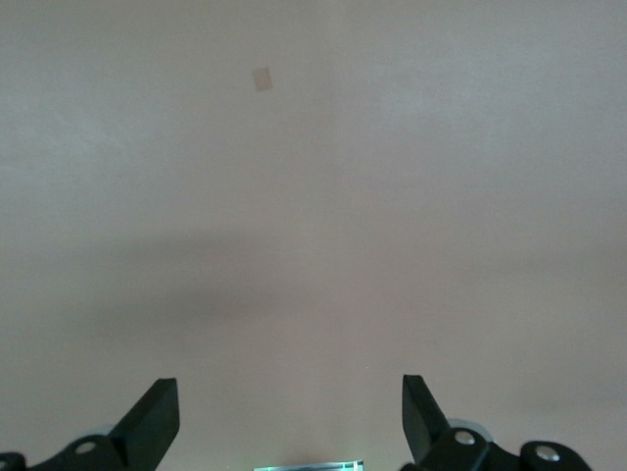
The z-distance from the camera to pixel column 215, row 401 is 64.1 centimeters.
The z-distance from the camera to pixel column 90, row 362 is 62.4 centimeters.
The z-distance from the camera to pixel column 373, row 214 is 57.2 centimeters.
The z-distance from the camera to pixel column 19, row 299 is 59.9 centimeters.
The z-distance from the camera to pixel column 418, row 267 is 59.1 centimeters.
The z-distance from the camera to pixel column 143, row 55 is 52.1 centimeters.
